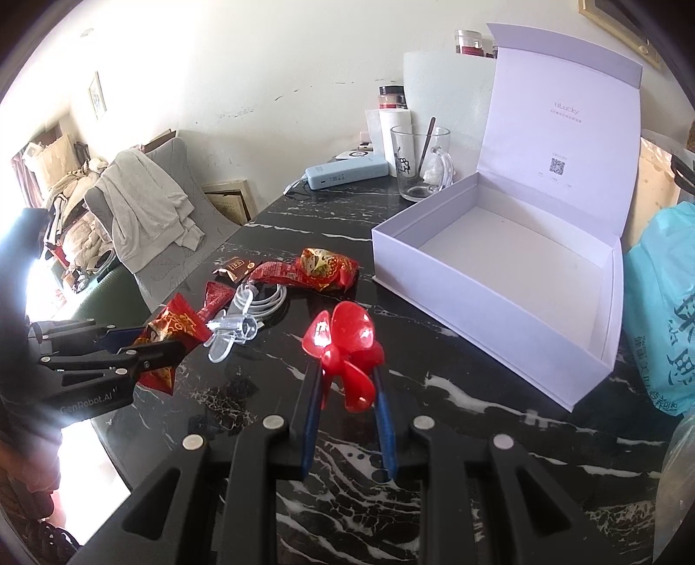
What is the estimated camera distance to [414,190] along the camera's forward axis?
36.3 centimetres

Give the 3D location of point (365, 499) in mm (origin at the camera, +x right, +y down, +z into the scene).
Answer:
(12, 124, 134)

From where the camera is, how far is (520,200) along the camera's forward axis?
286 millimetres

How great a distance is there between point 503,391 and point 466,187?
26.3 cm

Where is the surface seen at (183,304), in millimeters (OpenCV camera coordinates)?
(-136, 3, 195)

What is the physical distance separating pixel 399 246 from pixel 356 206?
0.683 feet

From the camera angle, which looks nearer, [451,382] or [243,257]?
[451,382]

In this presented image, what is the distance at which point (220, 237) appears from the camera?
0.890m

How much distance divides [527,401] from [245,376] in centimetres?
22.7

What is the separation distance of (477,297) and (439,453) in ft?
0.453

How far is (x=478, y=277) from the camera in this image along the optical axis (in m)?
0.248

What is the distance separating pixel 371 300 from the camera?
0.824ft

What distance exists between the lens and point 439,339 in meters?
0.210

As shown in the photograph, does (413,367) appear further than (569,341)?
Yes

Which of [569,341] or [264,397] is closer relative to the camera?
[569,341]

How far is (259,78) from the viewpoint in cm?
56.2

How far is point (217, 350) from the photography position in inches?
8.79

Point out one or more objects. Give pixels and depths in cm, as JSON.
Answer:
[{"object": "red plastic propeller", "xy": [348, 342], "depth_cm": 12.0}]
